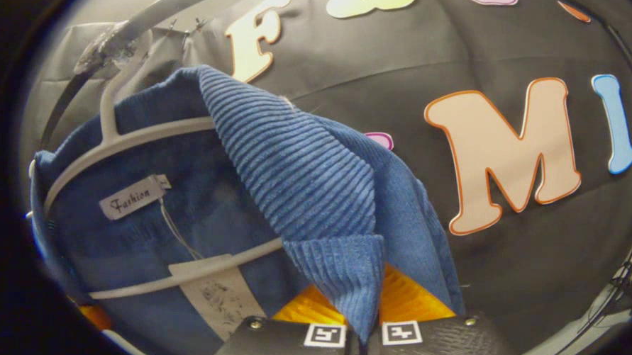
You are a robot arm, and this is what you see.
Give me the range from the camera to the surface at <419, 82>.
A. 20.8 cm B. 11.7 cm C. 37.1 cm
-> C
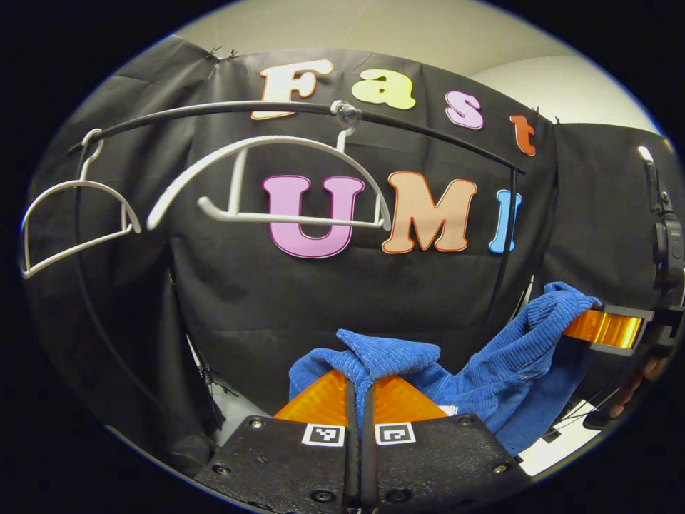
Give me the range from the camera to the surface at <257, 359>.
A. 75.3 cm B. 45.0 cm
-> A
